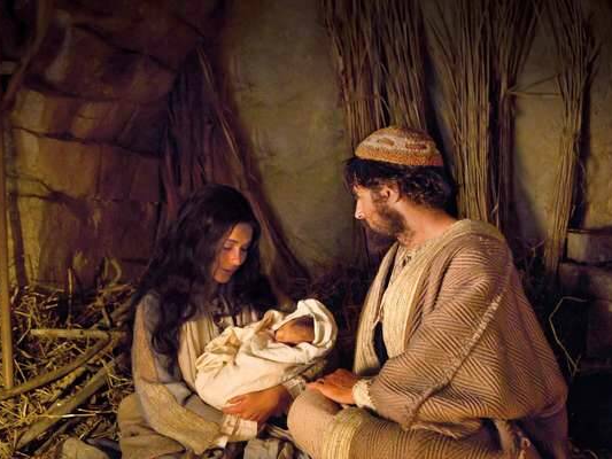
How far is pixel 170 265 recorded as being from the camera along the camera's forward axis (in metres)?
2.71

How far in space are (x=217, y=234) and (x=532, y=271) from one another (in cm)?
169

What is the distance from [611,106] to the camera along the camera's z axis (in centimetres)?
331

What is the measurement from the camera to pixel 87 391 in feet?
10.7

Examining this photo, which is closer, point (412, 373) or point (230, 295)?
point (412, 373)

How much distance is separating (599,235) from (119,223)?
7.97 ft

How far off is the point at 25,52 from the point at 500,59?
7.33 ft

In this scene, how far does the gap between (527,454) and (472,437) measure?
17 cm

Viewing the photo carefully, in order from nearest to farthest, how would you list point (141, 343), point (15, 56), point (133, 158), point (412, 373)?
point (412, 373), point (141, 343), point (15, 56), point (133, 158)

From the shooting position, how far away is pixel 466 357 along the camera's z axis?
2092mm

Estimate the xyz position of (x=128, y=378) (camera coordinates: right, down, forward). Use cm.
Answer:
(-84, 70, 337)

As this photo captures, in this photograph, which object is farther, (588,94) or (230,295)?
(588,94)

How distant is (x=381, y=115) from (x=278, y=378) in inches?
69.1

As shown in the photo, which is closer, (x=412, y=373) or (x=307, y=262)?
(x=412, y=373)

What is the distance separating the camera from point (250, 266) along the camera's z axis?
285 centimetres

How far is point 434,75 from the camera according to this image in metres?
3.70

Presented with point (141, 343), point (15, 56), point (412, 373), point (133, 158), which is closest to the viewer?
point (412, 373)

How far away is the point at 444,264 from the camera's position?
2.28 m

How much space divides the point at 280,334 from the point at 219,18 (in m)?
2.25

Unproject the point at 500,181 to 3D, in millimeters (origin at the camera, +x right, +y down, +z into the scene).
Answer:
(969, -238, 3549)

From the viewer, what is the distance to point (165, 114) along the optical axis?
4097mm

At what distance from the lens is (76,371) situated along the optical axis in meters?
3.33

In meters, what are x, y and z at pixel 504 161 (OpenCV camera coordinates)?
(1.00, -0.34, 3.56)
